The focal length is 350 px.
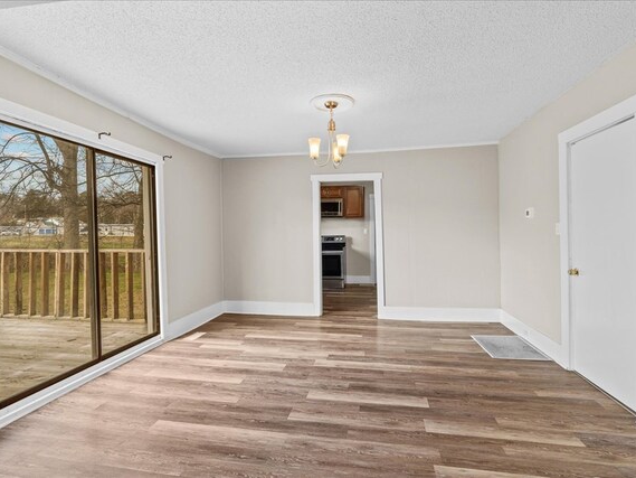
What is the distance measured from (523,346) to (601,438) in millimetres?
1713

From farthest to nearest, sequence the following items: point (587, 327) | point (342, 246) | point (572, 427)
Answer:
point (342, 246), point (587, 327), point (572, 427)

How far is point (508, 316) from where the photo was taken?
447cm

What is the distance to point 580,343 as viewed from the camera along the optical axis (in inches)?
115

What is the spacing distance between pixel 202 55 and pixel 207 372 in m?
2.54

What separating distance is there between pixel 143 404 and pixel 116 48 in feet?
7.93

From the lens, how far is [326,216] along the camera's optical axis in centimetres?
821

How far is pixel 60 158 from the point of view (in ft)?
9.23

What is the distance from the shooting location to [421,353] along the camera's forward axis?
3.58 m

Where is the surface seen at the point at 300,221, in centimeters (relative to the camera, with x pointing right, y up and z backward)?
(-26, 27, -523)

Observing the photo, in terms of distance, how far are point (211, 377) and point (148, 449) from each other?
3.29ft

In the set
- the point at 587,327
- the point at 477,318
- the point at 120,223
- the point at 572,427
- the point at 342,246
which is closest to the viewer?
the point at 572,427

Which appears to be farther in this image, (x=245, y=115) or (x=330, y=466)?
(x=245, y=115)

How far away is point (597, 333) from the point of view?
270 centimetres

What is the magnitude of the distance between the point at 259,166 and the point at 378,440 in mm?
4159

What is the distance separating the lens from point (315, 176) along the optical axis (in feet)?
16.9

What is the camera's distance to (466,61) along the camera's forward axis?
2437 millimetres

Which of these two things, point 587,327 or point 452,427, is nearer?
point 452,427

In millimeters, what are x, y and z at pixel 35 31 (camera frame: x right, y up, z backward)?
(-1649, 1206, -2058)

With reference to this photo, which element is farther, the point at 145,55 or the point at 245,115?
the point at 245,115

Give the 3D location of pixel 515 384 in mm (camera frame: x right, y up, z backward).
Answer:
(1571, -1154, -2809)

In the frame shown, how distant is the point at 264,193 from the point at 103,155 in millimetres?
2384

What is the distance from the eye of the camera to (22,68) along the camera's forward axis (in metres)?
2.41
